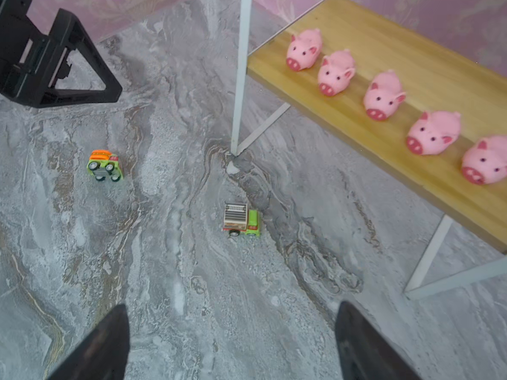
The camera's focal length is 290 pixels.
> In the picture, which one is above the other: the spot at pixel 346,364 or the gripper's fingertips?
the gripper's fingertips
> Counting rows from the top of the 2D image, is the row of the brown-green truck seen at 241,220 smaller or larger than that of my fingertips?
smaller
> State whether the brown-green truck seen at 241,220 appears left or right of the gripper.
right
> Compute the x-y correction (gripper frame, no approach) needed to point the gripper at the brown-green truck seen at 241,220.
1.4 cm to the right; 13.7 cm down
